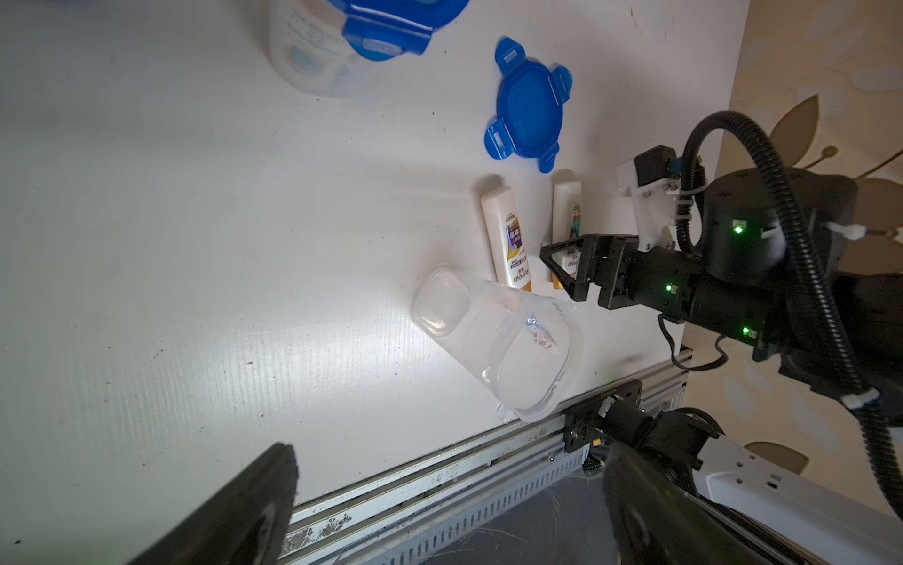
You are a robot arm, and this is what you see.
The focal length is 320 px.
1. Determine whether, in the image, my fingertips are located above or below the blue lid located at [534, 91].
below
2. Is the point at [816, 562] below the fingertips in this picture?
yes
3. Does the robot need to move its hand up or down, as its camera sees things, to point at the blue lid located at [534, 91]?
up
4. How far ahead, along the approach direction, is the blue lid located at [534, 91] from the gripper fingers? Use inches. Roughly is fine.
~12 inches
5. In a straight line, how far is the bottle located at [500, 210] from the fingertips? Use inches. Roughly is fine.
~10 inches
